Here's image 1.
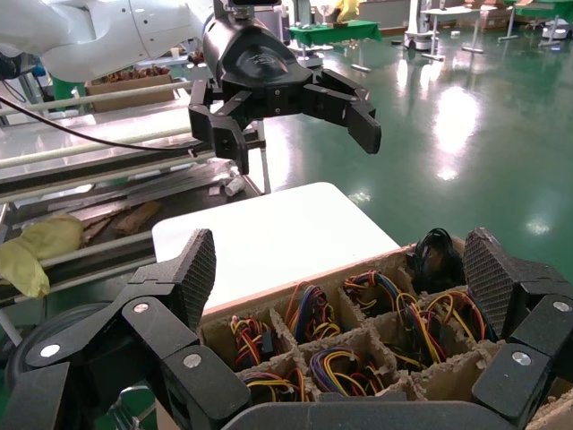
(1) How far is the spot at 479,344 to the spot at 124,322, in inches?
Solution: around 16.9 inches
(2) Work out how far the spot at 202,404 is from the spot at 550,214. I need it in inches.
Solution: around 104.8 inches
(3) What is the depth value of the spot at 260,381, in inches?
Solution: around 16.3 inches
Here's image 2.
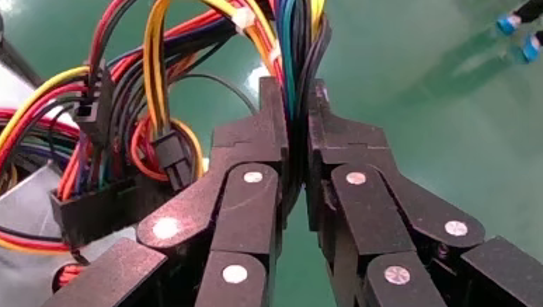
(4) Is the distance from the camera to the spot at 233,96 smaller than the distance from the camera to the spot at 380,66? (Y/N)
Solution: Y
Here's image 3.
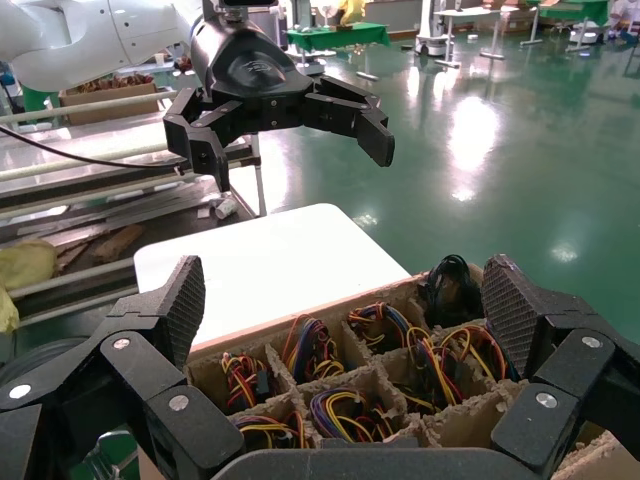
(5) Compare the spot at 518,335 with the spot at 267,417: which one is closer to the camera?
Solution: the spot at 518,335
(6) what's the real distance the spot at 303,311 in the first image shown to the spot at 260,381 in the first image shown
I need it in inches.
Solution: around 3.9 inches
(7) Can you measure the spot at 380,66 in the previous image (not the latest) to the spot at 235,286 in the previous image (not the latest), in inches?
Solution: around 111.1 inches
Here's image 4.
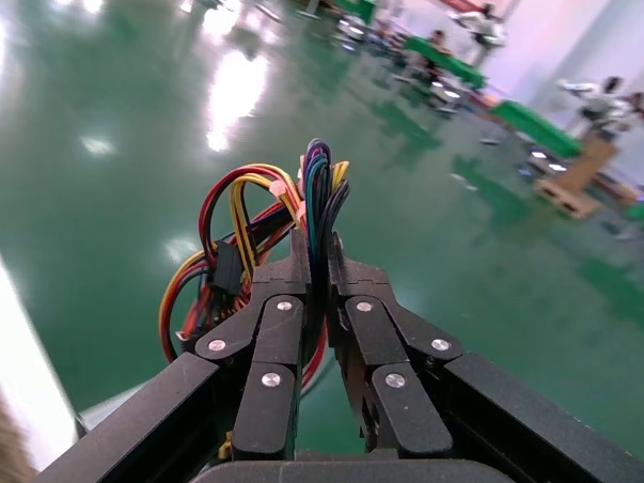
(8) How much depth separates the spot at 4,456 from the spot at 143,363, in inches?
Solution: around 47.4 inches
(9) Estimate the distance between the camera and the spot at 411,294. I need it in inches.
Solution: around 102.4 inches
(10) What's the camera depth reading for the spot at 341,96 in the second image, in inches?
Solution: around 97.8 inches
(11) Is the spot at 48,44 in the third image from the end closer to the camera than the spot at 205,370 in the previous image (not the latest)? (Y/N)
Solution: N
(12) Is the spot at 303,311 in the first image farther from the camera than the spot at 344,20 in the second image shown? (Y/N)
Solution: N
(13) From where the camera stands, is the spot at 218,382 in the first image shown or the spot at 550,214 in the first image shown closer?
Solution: the spot at 218,382 in the first image shown
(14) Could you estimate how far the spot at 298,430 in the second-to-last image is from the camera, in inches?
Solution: around 16.6 inches
